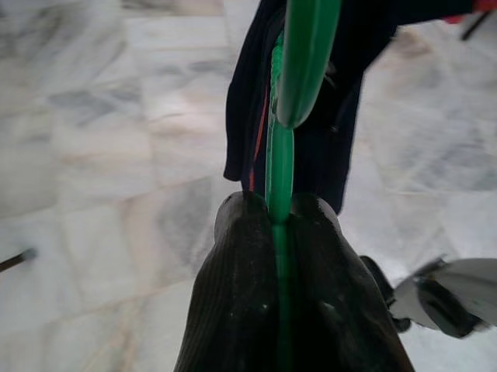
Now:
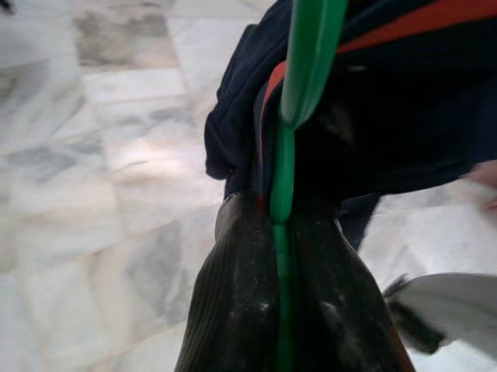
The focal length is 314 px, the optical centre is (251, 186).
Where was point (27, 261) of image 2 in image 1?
[66, 200]
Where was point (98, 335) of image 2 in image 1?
[127, 276]
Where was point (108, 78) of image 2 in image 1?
[150, 24]
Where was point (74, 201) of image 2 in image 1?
[110, 147]
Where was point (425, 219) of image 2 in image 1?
[467, 203]
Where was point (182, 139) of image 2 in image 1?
[220, 94]
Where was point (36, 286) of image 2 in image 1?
[73, 224]
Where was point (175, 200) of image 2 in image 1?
[209, 156]
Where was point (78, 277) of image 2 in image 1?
[111, 220]
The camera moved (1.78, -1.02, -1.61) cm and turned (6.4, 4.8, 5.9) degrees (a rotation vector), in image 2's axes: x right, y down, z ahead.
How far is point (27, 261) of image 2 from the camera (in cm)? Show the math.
In image 1: (66, 200)
Lens distortion: small
With the camera's turn undone = (66, 200) rotated by (-6.4, -4.8, -5.9) degrees = (30, 259)
Parallax in x = 30 - 27 = 3 px, too small to triangulate
Depth by eye ≈ 78.0 cm
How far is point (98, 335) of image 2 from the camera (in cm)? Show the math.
In image 1: (127, 276)
Lens distortion: small
With the camera's turn undone = (127, 276) rotated by (-6.4, -4.8, -5.9) degrees = (102, 335)
Parallax in x = 102 - 98 = 4 px, too small to triangulate
Depth by eye ≈ 72.5 cm
